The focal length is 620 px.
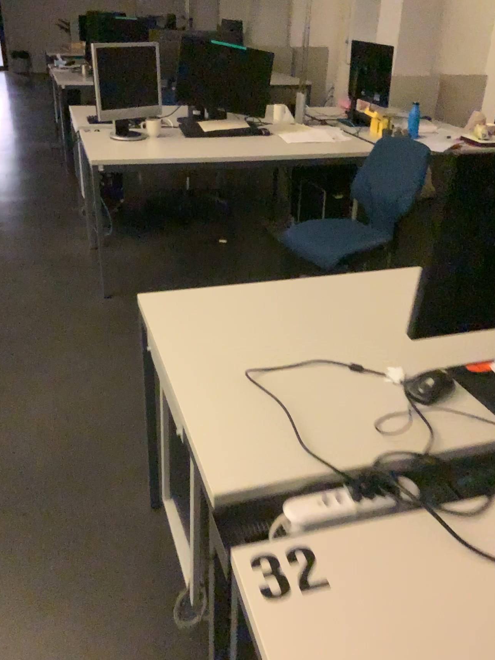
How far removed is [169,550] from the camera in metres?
1.74

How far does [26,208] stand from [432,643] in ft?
14.8

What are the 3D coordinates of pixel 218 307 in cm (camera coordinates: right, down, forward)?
(-8, -6, 160)

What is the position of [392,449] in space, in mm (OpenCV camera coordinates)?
(261, 215, 1113)

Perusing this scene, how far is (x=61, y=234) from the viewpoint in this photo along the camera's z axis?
421 centimetres

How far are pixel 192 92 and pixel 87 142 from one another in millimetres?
690

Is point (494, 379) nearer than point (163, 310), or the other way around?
point (494, 379)

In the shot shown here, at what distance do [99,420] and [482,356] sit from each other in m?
1.48

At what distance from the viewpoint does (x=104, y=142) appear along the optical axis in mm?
3391

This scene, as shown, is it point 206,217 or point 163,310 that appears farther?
point 206,217

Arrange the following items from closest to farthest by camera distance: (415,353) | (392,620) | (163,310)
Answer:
(392,620) → (415,353) → (163,310)

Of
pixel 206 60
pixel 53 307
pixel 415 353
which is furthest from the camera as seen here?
pixel 206 60

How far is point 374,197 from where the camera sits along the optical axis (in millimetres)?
3167

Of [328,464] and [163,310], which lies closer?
[328,464]

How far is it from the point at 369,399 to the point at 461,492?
0.26m

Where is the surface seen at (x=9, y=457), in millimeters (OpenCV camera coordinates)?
(-827, 445, 2171)

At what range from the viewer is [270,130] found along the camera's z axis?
3774 mm

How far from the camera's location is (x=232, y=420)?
1164 mm

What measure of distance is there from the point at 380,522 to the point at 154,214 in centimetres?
384

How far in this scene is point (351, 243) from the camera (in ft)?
9.87

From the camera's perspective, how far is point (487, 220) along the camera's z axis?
3.47 feet

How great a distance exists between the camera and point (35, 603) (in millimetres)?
1651

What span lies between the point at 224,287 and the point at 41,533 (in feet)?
3.03
